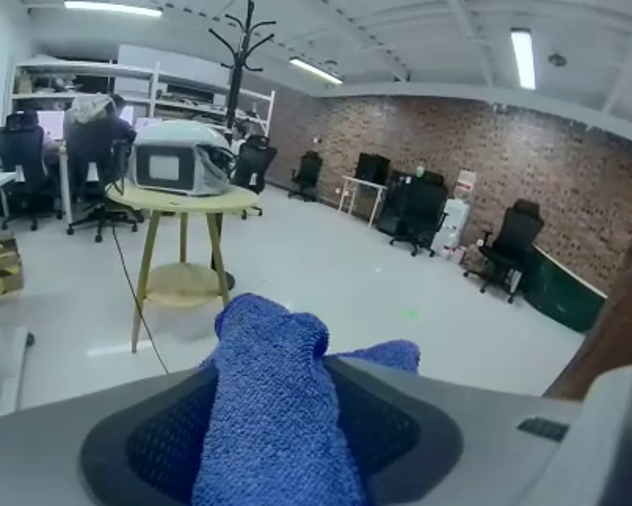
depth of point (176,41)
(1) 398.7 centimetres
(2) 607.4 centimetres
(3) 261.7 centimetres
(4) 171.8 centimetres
3
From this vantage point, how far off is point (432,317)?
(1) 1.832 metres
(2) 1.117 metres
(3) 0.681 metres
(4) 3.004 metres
1
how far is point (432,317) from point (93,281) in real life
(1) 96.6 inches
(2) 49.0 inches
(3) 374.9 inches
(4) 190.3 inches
1
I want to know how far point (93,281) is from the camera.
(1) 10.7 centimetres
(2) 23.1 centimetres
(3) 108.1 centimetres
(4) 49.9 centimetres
3
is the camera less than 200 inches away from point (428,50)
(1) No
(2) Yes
2
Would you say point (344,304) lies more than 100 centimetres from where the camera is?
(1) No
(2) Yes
2
